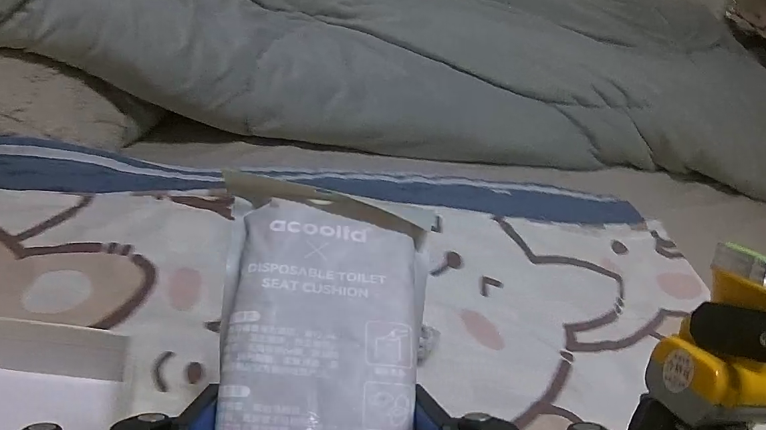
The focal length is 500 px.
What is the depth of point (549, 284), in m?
0.473
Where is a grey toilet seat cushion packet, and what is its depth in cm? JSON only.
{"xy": [325, 272], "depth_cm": 15.9}
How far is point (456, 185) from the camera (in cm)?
58.5
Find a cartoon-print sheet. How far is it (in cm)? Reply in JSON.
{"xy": [548, 318], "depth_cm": 44.2}
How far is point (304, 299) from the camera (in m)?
0.154
